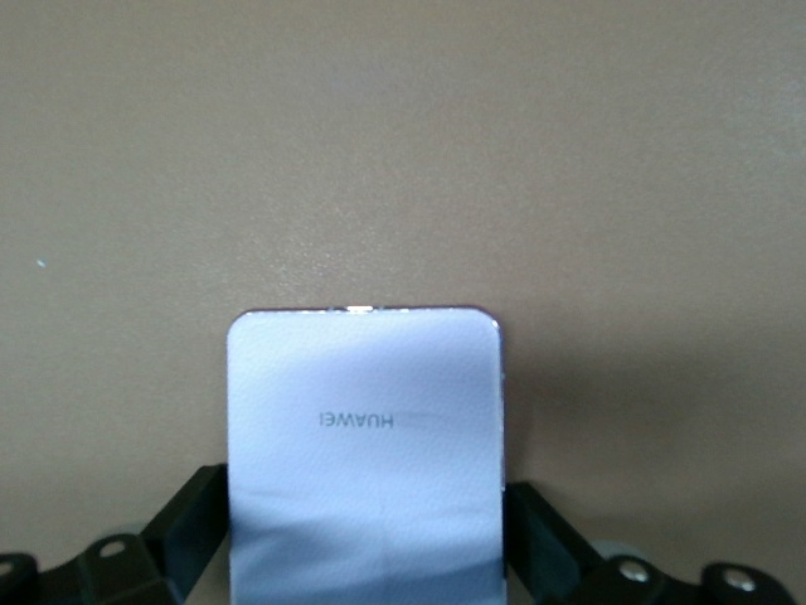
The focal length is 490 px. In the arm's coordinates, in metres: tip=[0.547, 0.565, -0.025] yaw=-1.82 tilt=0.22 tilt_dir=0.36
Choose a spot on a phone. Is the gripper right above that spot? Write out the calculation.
Phone: pixel (365, 416)
Going straight down, the gripper lands at: (374, 482)
Offset right in the picture ≈ 0.004 m
Offset up in the picture ≈ 0.028 m
Picture right, in the arm's axes = (cos(yaw), sin(yaw)) = (cos(-1.82), sin(-1.82)) = (-0.247, -0.969)
Picture up, in the arm's axes = (-sin(yaw), cos(yaw)) = (0.969, -0.247)
Move = offset right × picture right + offset up × picture up = 0.004 × (-0.247, -0.969) + 0.028 × (0.969, -0.247) = (0.026, -0.011) m
New position = tip + move = (0.547, 0.565) + (0.026, -0.011) = (0.573, 0.554) m
Length of the move = √(0.026² + (-0.011)²) = 0.028 m
Lined up (within 0.02 m)? 0.028 ≥ 0.02, so no
